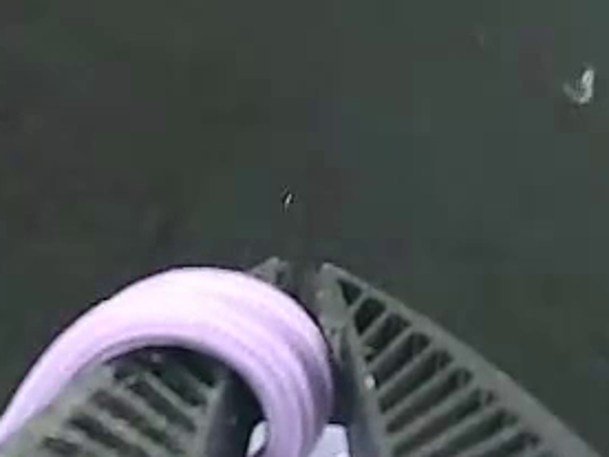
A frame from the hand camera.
- Distance (the surface at (109, 283), the surface at (351, 109)): 121 millimetres
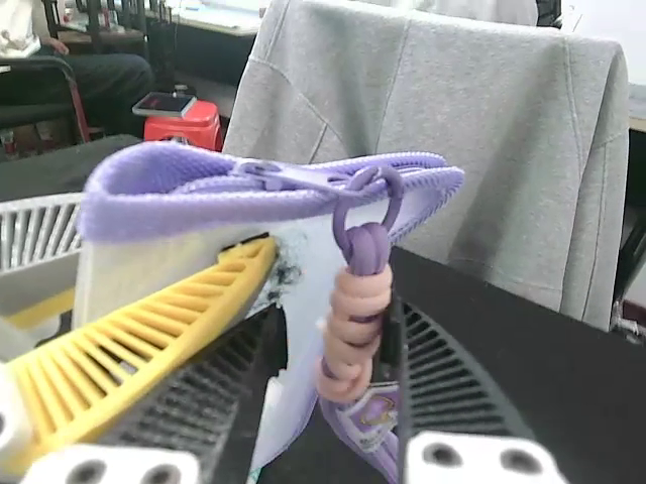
- Distance (the surface at (531, 248), the surface at (233, 131)): 472 millimetres
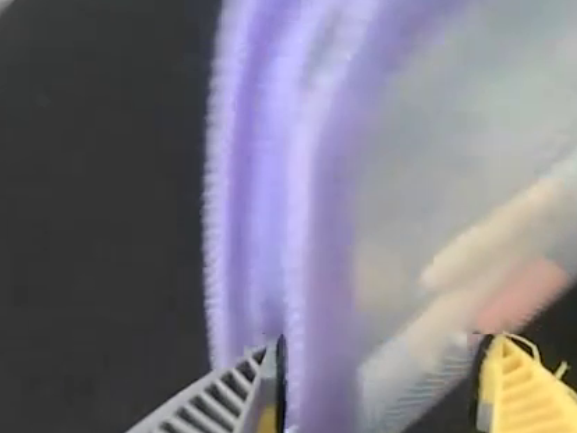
- Distance (the surface at (21, 105), the surface at (186, 116)): 113 millimetres
